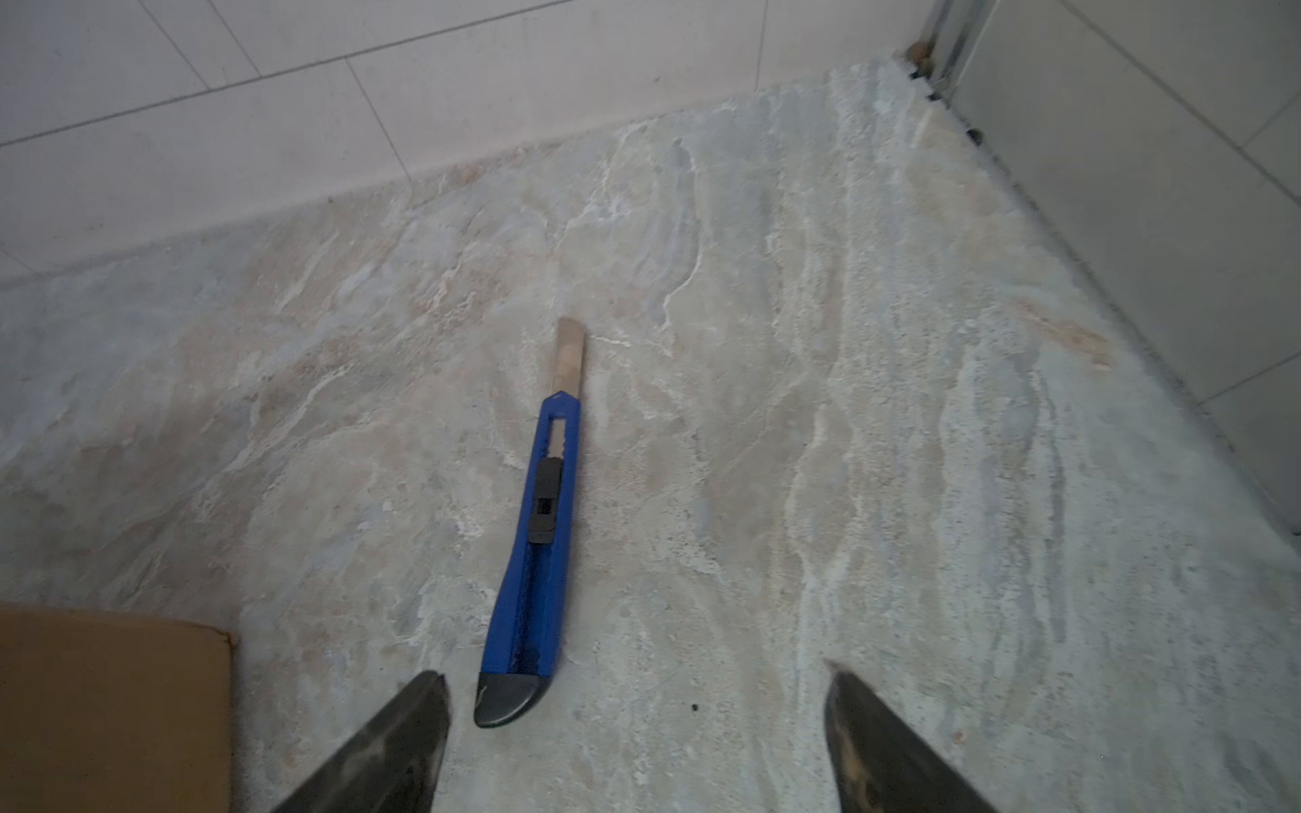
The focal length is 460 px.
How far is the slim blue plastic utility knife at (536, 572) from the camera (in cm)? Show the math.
Actual size ≈ 19.9 cm
Edge pixels: (506, 723), (585, 332)
Size in the image = √((585 - 506)² + (723 - 332)²) = 399 px
Distance = focal length × actual size / size in the image = 460 × 19.9 / 399 = 22.9 cm
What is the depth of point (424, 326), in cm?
31.0
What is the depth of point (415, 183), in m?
0.372
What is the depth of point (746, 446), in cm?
25.2
